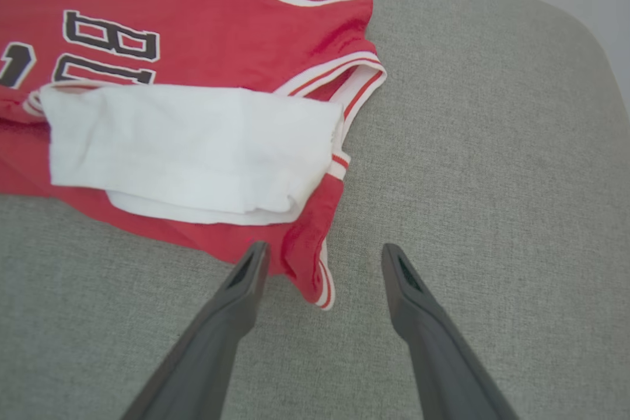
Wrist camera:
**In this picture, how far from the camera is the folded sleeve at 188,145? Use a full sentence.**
The folded sleeve at 188,145 sits 12.2 cm from the camera.

